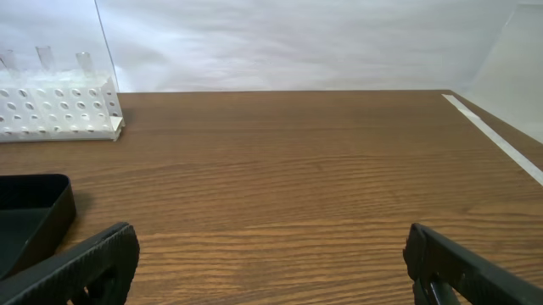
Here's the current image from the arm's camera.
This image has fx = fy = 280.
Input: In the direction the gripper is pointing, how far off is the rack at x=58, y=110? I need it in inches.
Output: It's 10.9 in.
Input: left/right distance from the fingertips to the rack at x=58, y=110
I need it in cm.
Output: Roughly 32.5 cm to the left for the rack at x=58, y=110.
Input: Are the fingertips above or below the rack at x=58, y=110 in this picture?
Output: In the picture, the fingertips are below the rack at x=58, y=110.
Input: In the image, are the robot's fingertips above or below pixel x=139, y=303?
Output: In the image, the robot's fingertips are above pixel x=139, y=303.
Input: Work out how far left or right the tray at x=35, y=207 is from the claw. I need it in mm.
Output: 272 mm to the left, more or less.
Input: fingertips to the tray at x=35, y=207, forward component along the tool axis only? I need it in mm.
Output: Around 137 mm forward.
